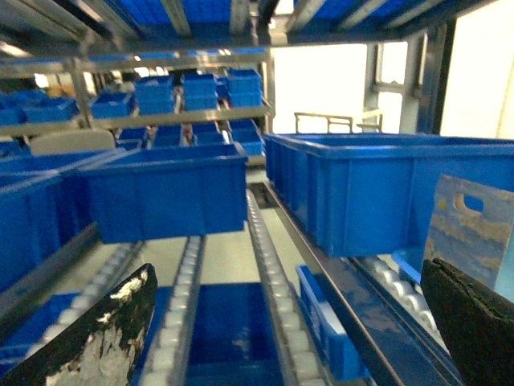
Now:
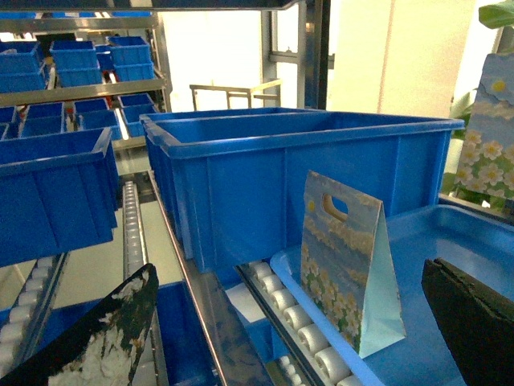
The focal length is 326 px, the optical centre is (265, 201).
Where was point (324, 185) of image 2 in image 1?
[457, 186]
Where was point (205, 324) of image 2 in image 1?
[340, 292]
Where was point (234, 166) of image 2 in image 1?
[370, 168]
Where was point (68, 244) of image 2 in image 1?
[212, 227]
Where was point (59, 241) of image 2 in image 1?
[206, 224]
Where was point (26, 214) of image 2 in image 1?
[188, 200]
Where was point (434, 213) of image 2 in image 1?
out of view
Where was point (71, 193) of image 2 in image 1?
[221, 187]
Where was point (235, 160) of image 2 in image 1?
[372, 164]
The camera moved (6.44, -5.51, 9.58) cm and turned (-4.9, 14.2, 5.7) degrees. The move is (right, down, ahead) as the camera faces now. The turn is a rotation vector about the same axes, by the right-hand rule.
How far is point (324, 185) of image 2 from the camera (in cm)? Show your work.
In image 1: (457, 186)
Lens distortion: small
Without the rotation = (457, 186) rotated by (4.9, -14.2, -5.7) degrees = (358, 147)
Disparity in y = 147 - 185 = -38 px
Pixels from centre = 147 - 201 = -54 px
Depth = (focal length · move down - pixels from centre · move ahead) / disparity = (326 · (-5.51) - (-54) · 9.58) / (-38) = (-1796.26 - (-517.32)) / (-38) = -1278.94 / (-38) = 33.7 cm
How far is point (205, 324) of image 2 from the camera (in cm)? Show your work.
In image 1: (340, 292)
Lens distortion: small
Without the rotation = (340, 292) rotated by (4.9, -14.2, -5.7) degrees = (264, 257)
Disparity in y = 257 - 324 = -67 px
Pixels from centre = 257 - 201 = 56 px
Depth = (focal length · move down - pixels from centre · move ahead) / disparity = (326 · (-5.51) - 56 · 9.58) / (-67) = (-1796.26 - 536.48) / (-67) = -2332.74 / (-67) = 34.8 cm
